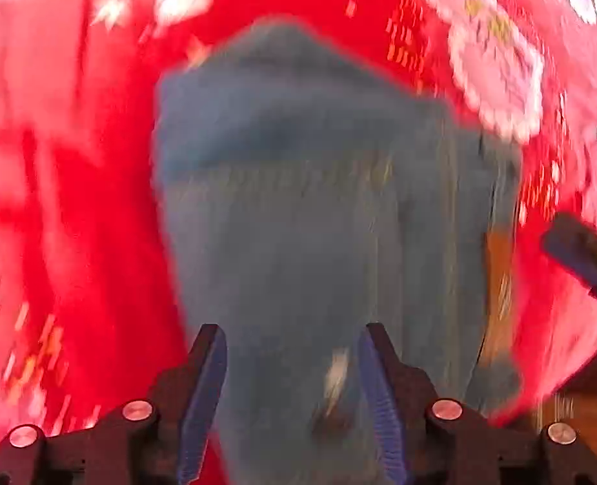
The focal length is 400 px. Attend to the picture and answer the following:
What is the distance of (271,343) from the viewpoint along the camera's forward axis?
0.163 meters

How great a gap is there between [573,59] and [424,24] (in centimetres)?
39.3

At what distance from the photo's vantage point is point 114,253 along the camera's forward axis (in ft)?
0.562

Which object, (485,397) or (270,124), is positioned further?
(485,397)

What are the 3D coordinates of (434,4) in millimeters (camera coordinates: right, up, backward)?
(135, 233, -325)

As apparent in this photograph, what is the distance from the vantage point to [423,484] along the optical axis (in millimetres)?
65

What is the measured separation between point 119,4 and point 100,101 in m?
0.072

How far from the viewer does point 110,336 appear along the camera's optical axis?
16.3 centimetres

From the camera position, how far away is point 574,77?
18.21 inches

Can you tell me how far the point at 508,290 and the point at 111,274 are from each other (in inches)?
8.81

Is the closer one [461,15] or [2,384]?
[2,384]

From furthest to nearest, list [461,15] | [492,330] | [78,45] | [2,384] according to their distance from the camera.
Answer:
[461,15], [492,330], [78,45], [2,384]

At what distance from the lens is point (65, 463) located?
6.4 centimetres

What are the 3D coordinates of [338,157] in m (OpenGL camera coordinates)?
(0.018, 0.039, -0.179)

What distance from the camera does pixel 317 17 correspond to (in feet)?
0.830

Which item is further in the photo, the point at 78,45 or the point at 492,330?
the point at 492,330

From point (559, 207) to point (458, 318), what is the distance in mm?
255

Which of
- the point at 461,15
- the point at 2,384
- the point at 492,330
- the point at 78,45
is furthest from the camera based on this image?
the point at 461,15

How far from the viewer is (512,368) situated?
229 mm

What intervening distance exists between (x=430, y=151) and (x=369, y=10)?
0.161 m

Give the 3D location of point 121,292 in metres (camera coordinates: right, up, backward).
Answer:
(-0.081, -0.024, -0.169)

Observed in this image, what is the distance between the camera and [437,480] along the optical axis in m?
0.065

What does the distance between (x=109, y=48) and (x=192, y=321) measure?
156mm
